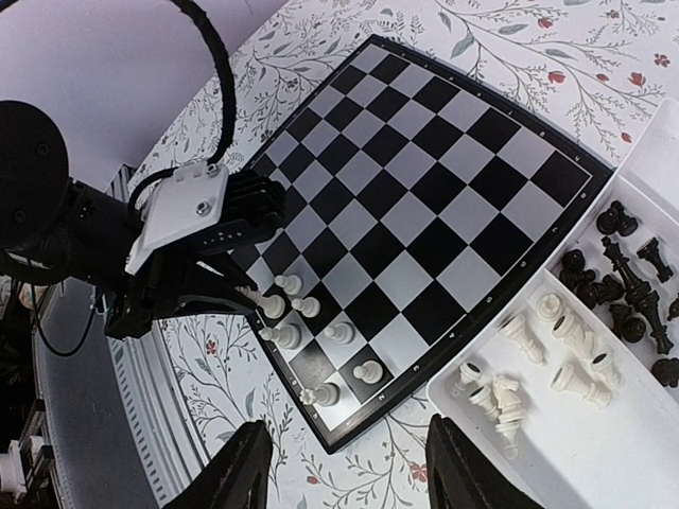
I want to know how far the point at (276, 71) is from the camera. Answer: 426mm.
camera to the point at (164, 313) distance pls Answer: 189mm.
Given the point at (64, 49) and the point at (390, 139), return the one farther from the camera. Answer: The point at (64, 49).
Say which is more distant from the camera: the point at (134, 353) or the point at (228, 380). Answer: The point at (134, 353).
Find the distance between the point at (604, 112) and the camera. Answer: 216mm.
